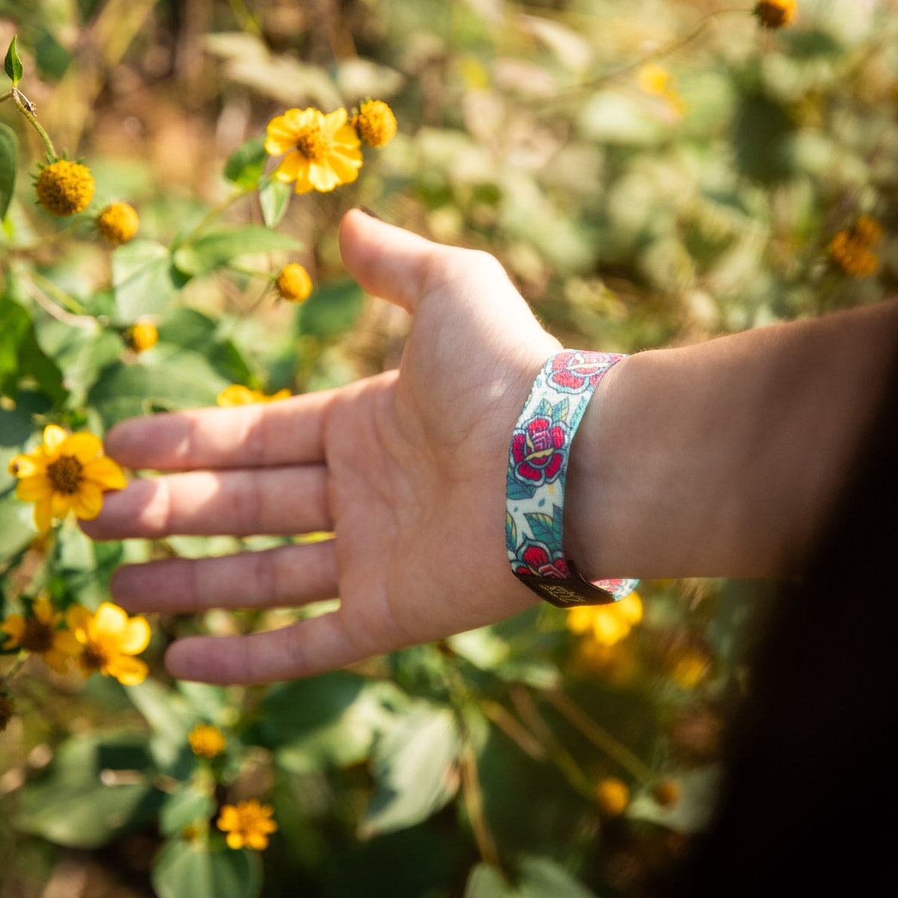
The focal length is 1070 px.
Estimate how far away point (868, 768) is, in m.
0.198
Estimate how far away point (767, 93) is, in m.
0.497
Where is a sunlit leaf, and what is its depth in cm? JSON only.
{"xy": [413, 768], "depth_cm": 36.8}
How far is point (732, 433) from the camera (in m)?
0.285
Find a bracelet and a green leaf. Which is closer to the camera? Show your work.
Bracelet: pixel (548, 480), depth ≈ 29.4 cm
Green leaf: pixel (87, 793), depth ≈ 36.8 cm
Comparison: 29.4 < 36.8
Answer: bracelet
